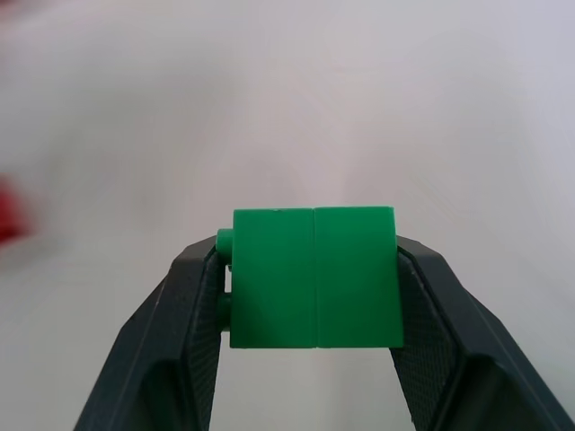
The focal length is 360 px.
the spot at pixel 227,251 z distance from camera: 8.6 cm.
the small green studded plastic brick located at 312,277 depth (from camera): 8.1 cm.
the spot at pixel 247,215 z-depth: 8.5 cm.
